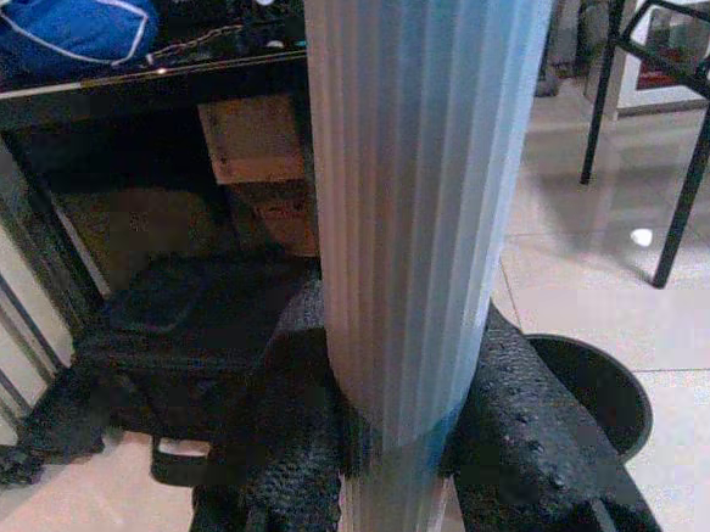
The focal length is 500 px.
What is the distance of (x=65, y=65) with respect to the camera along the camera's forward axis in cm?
91.5

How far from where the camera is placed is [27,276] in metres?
1.137

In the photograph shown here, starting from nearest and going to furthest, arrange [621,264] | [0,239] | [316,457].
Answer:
[316,457] < [0,239] < [621,264]

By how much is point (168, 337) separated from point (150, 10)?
2.148 feet

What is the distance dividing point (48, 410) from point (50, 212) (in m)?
0.434

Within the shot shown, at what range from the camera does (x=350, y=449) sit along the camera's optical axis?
2.93 inches

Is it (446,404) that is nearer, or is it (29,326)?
(446,404)

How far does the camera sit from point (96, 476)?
1.015 meters

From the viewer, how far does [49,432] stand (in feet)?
3.336

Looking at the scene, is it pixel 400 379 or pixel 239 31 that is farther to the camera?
pixel 239 31

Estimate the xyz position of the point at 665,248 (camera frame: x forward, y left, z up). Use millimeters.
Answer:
(1194, -740, 41)

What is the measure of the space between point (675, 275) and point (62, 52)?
4.789ft

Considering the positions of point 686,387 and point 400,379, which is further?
point 686,387

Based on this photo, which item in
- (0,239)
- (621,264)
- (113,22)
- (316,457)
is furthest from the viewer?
(621,264)

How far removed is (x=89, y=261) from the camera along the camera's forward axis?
52.04 inches

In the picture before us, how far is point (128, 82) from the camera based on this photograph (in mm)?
896

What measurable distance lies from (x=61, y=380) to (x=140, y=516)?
388 millimetres

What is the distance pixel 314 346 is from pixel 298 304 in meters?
0.010

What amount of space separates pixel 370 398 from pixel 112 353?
103.2 centimetres

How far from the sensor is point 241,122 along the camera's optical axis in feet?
3.316

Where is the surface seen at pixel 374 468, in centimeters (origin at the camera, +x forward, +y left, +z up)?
(7.5, -0.3, -3.0)

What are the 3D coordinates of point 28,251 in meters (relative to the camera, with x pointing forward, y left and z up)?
(1.143, 0.762, 0.034)

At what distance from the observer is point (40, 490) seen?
100.4cm
